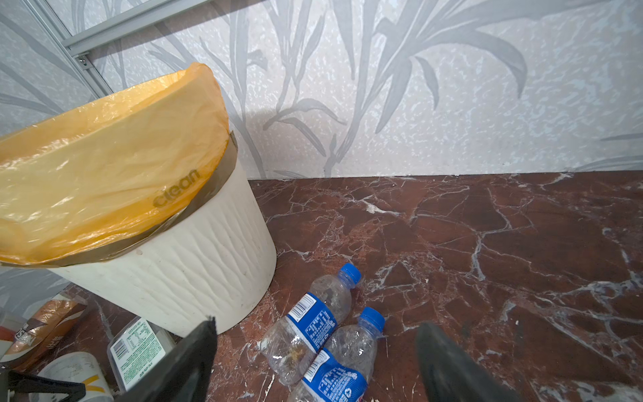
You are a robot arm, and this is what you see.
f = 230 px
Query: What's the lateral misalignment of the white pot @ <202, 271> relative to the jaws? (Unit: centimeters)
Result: 13.0 cm left
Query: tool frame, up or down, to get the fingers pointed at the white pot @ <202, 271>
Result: down
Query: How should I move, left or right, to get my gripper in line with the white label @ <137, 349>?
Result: left
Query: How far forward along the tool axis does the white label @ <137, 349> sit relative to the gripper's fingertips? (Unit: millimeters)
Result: approximately 143 mm
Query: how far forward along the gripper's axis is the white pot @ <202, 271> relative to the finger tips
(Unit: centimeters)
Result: approximately 14.7 cm
